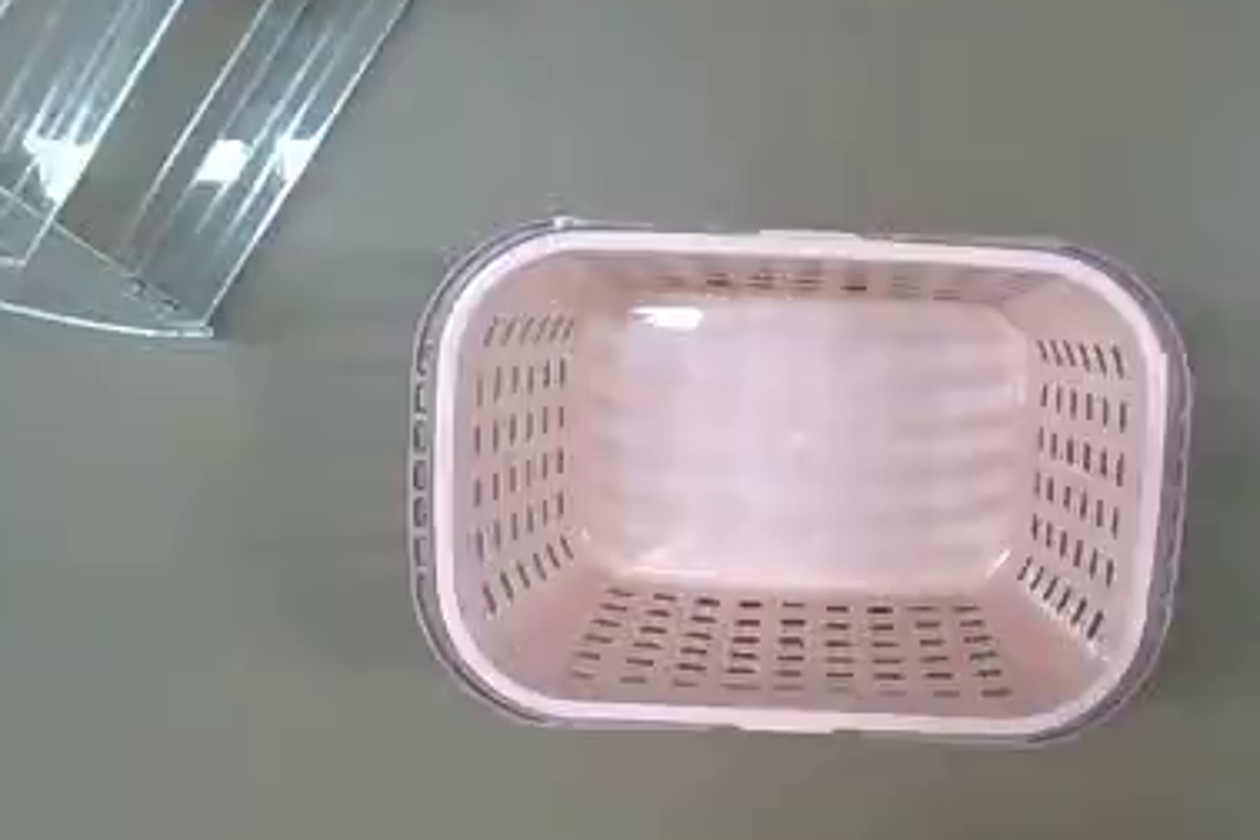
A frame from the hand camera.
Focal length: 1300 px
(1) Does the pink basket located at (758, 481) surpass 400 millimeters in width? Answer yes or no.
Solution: No
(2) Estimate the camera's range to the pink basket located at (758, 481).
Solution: 26.5 inches
